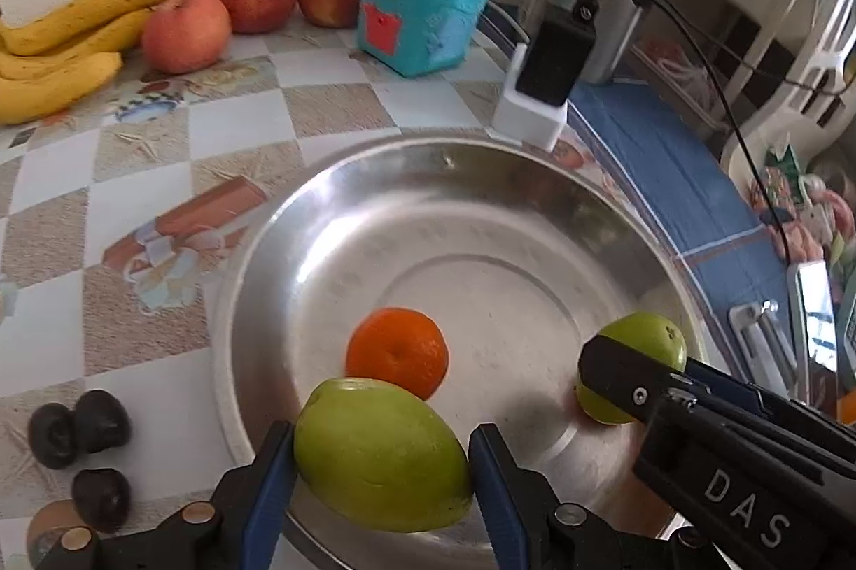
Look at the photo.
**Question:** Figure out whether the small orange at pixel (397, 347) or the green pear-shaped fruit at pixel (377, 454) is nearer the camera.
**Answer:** the green pear-shaped fruit

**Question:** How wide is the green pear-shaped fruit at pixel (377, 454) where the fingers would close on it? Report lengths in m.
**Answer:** 0.044 m

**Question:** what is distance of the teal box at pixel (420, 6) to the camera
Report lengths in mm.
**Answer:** 239 mm

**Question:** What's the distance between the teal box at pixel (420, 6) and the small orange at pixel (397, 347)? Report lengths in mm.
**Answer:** 241 mm

